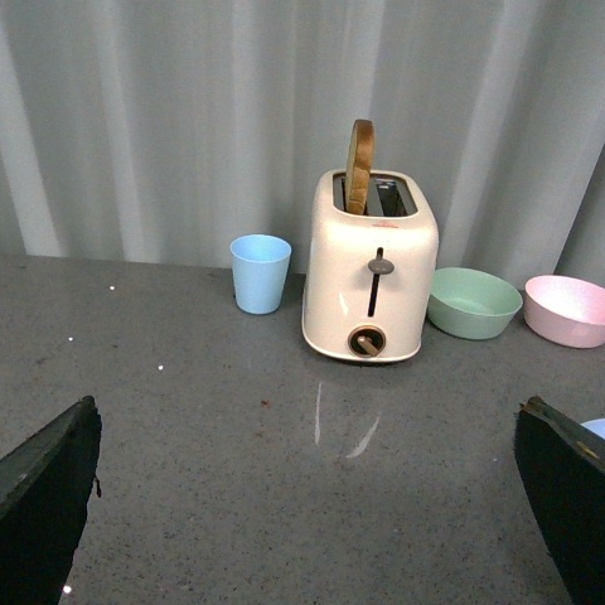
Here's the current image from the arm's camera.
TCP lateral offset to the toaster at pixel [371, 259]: 99 mm right
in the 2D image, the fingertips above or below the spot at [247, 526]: above
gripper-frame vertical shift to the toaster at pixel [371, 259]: 132 mm down
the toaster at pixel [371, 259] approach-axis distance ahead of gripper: 371 mm
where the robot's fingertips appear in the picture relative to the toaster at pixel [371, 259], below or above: below
